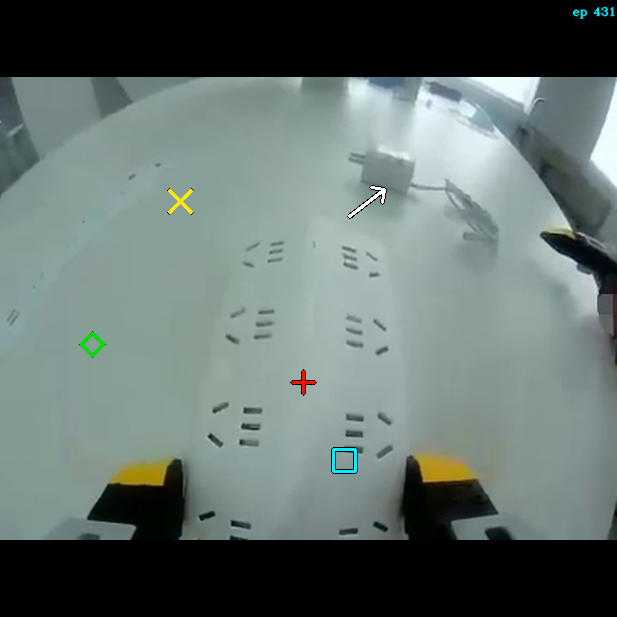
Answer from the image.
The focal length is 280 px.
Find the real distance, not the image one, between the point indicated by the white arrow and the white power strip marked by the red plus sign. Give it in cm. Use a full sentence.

A string stretched from the point indicated by the white arrow to the white power strip marked by the red plus sign would measure 21.5 cm.

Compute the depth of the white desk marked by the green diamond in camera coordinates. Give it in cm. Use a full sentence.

The range from the camera to the white desk marked by the green diamond is 13.3 cm.

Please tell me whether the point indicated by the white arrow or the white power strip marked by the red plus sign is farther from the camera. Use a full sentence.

Comparing the white power strip marked by the red plus sign and the point indicated by the white arrow, the more distant object is the point indicated by the white arrow.

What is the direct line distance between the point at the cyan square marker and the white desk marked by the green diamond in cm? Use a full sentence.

The white desk marked by the green diamond lies at a distance from the point at the cyan square marker of about 15.6 cm.

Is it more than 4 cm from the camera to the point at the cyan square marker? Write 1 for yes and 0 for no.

1

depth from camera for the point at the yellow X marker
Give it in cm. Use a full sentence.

The estimated depth of the point at the yellow X marker from the camera is 20.9 cm.

